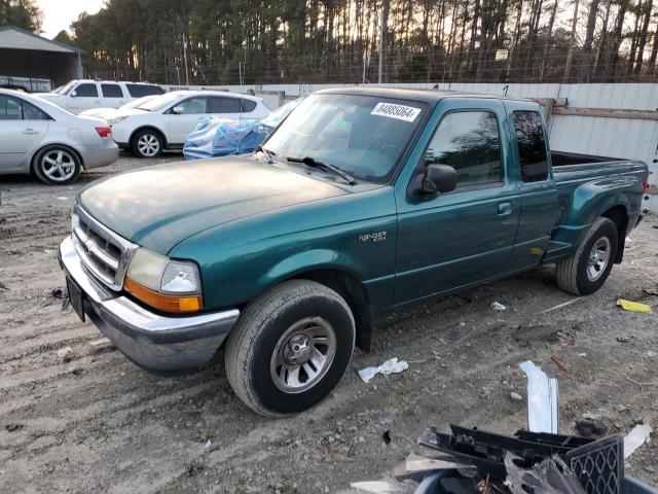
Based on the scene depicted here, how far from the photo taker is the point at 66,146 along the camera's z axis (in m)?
8.44

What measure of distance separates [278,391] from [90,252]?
1380 mm

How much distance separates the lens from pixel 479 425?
10.0 ft

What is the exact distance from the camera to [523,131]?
157 inches

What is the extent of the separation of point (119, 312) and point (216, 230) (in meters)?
0.65

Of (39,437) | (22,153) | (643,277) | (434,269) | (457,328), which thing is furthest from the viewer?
(22,153)

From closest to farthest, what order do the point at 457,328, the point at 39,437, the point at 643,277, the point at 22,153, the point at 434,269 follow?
the point at 39,437 < the point at 434,269 < the point at 457,328 < the point at 643,277 < the point at 22,153

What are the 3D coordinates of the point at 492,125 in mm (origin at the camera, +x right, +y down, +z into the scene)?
(1256, -933, 3744)

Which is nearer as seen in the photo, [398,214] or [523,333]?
[398,214]

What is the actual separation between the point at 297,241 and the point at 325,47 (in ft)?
110

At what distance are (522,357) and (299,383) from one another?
1935mm

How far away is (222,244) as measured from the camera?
2469mm

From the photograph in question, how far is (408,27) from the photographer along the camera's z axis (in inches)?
1017

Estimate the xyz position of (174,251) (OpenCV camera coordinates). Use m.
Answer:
(-0.76, 0.02, 2.40)

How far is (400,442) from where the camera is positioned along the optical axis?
9.37ft

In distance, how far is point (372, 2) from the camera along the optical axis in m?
29.9

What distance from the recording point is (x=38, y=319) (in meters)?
3.93

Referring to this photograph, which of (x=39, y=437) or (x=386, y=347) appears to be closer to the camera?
(x=39, y=437)

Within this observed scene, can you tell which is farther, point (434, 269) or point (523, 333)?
point (523, 333)

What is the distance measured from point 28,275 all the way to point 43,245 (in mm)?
974

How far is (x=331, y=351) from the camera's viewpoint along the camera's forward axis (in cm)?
301

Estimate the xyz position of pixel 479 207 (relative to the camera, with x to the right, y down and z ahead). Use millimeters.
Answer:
(1099, -289, 3566)

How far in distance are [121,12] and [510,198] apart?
219ft
